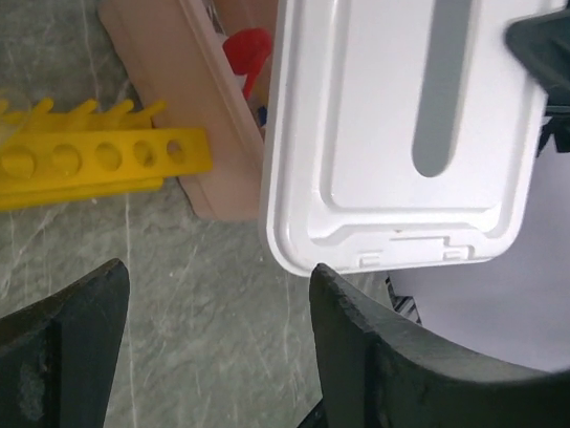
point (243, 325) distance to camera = 0.519m
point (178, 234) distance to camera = 0.467m
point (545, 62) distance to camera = 0.308m
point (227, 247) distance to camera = 0.516m
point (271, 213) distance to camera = 0.245m
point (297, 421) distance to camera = 0.565m
